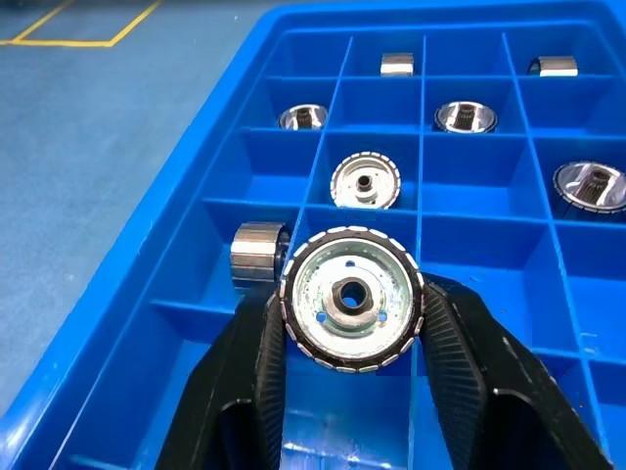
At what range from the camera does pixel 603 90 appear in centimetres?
20.2

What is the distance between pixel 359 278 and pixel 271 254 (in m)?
0.07

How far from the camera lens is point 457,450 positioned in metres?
0.07

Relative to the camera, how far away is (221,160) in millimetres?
197

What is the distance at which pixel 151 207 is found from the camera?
15.5cm

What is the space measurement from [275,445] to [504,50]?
245 mm

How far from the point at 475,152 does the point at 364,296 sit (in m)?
0.13

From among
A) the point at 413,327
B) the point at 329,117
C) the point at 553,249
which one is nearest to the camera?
the point at 413,327

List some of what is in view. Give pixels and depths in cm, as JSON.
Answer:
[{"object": "metal roller", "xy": [352, 311], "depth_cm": 9.6}]

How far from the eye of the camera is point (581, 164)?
180 millimetres

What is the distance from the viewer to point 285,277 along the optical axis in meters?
0.10

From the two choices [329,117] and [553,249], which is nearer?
[553,249]

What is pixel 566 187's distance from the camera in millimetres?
180

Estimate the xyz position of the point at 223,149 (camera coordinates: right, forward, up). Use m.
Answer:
(-0.047, 0.198, 0.044)

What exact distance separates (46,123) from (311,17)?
0.794 feet

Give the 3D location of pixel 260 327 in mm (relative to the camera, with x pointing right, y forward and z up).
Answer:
(-11, 79, -19)

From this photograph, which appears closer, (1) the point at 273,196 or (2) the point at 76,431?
(2) the point at 76,431

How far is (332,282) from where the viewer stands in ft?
0.33
